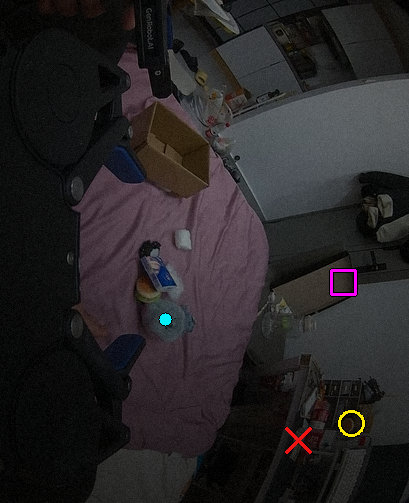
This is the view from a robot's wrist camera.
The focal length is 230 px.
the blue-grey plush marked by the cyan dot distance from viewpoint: 42.1cm.
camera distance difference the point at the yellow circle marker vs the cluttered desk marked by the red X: 9.1cm.
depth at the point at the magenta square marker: 105.3cm.
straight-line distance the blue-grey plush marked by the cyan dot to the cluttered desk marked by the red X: 54.0cm.
